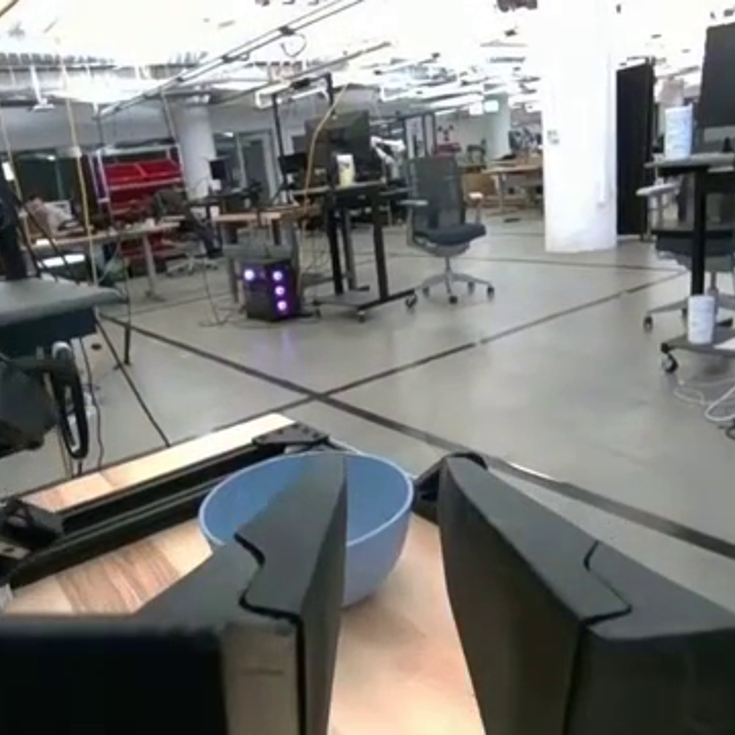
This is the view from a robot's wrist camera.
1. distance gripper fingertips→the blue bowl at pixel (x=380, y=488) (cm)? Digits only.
38.8
